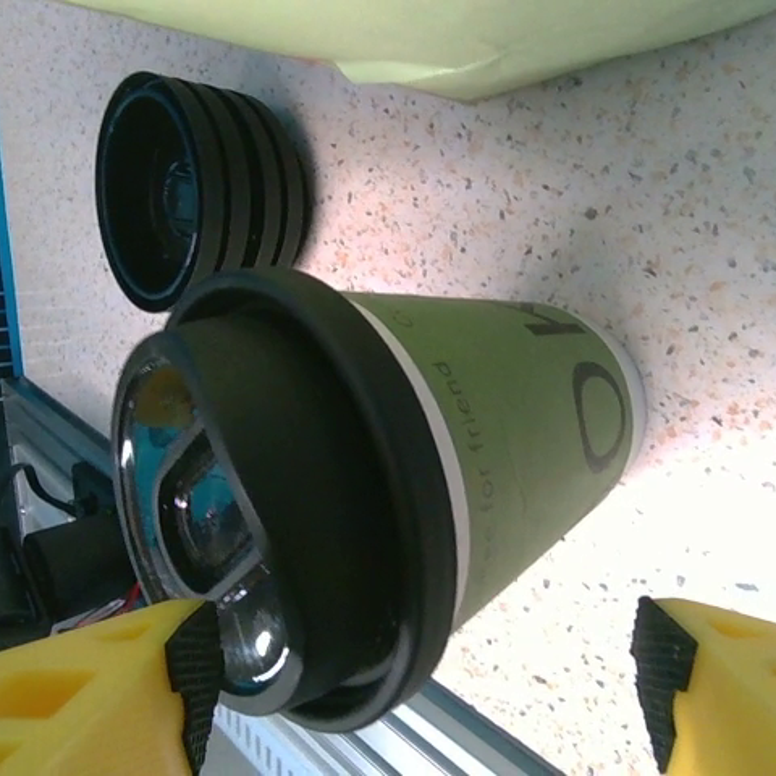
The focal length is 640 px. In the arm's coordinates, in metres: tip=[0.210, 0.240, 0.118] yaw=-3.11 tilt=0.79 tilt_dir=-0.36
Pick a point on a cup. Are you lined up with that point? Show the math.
Cup: at (430, 469)
Spot straight below the gripper: (433, 625)
Error right in the image ≈ -0.006 m
Error up in the image ≈ 0.021 m
Image right, in the arm's axes = (cos(yaw), sin(yaw)) = (cos(-3.11), sin(-3.11)) = (-1.000, -0.032)
Image up, in the arm's axes = (-sin(yaw), cos(yaw)) = (0.032, -1.000)
Move = error right × image right + error up × image up = -0.006 × (-1.000, -0.032) + 0.021 × (0.032, -1.000) = (0.007, -0.021) m
Target = tip + move = (0.210, 0.240) + (0.007, -0.021) = (0.217, 0.219) m
Length of the move = √(0.007² + (-0.021)²) = 0.022 m
Lined up (within 0.02 m)? 0.022 ≥ 0.02, so no
